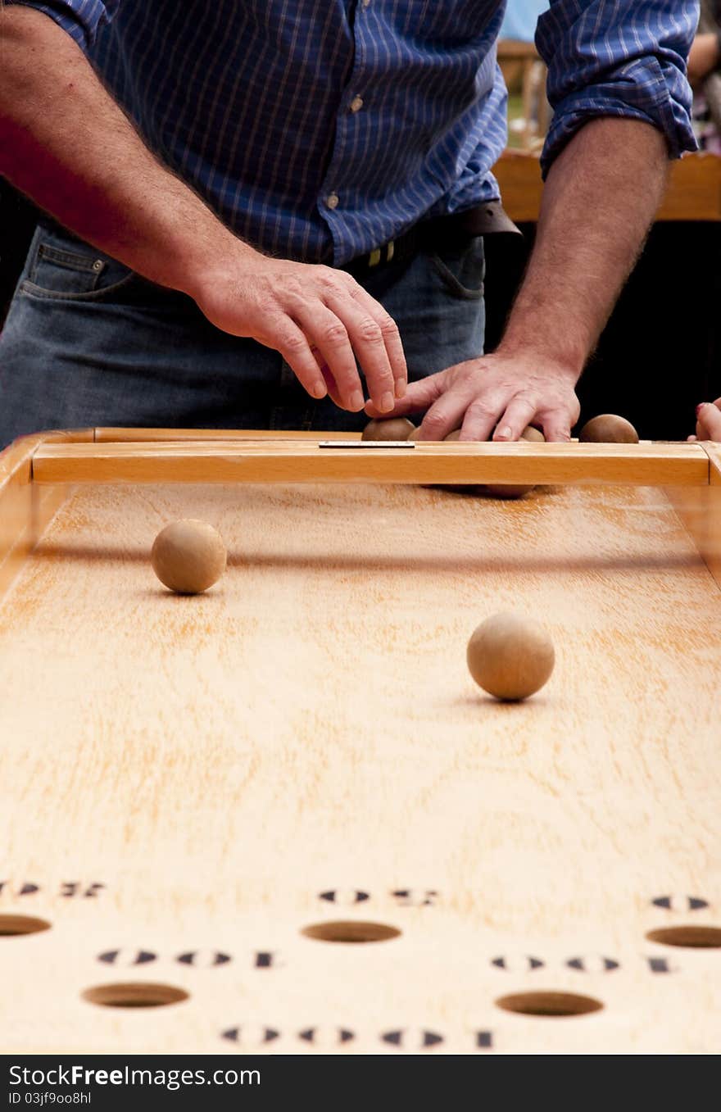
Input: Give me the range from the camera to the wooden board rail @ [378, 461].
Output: 183.7cm.
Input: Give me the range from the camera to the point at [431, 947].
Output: 122.5cm.
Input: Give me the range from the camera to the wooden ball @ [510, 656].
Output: 144.9cm.
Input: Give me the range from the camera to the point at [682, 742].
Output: 140.5cm.
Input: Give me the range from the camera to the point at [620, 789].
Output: 134.7cm.
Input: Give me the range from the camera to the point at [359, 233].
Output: 232.1cm.
